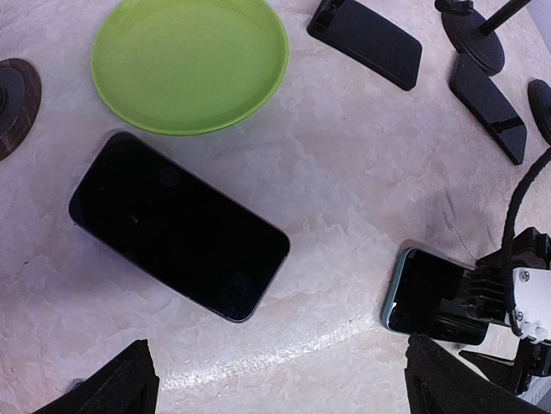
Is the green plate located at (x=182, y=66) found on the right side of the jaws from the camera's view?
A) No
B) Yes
A)
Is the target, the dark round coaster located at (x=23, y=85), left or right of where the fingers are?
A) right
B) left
B)
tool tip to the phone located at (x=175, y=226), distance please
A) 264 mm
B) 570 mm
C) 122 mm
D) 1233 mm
C)
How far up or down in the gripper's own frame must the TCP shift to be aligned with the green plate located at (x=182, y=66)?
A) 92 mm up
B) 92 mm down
A)
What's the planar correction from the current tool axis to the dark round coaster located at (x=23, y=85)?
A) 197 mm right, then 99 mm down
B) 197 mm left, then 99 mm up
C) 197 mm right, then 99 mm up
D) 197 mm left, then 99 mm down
B)
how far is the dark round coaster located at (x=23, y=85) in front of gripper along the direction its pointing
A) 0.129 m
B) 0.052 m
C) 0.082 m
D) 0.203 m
A)
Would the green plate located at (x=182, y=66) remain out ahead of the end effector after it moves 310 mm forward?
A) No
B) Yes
A)
